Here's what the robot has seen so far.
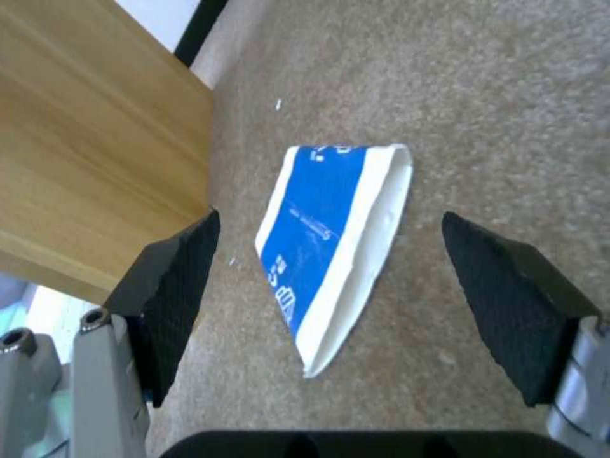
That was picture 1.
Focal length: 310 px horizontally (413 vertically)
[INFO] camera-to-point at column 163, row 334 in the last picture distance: 0.086 meters.
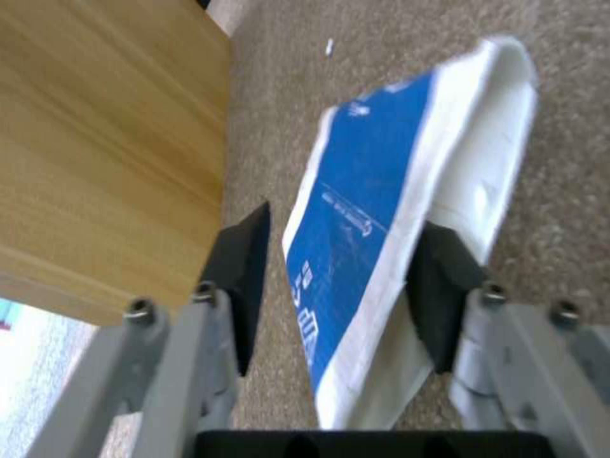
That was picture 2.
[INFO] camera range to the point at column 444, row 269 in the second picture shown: 0.094 meters.
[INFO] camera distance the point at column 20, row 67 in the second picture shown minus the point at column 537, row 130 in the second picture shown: 0.127 meters.
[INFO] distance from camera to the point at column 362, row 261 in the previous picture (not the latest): 0.214 meters.
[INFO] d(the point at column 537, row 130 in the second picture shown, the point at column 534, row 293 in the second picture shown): 0.054 meters.
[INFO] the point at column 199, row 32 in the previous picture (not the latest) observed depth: 0.801 meters.
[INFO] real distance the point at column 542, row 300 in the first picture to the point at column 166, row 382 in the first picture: 0.103 meters.
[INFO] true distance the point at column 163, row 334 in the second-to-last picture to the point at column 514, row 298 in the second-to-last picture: 0.101 meters.
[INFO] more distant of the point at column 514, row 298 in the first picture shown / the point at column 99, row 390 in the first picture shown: The point at column 514, row 298 in the first picture shown.
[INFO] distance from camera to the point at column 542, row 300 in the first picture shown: 0.080 meters.
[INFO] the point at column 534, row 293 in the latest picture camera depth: 0.113 meters.
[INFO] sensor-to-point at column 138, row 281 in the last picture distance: 0.265 meters.
